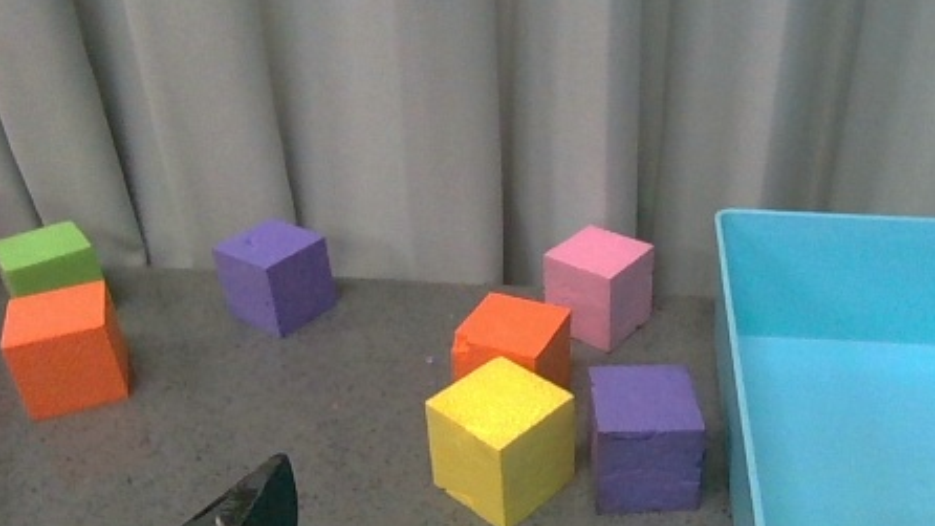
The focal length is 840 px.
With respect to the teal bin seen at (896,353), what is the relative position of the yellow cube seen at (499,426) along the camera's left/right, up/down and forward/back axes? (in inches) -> Left by 10.9 inches; down by 1.0 inches; back by 6.5 inches.
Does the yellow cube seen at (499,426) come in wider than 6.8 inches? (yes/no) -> No.
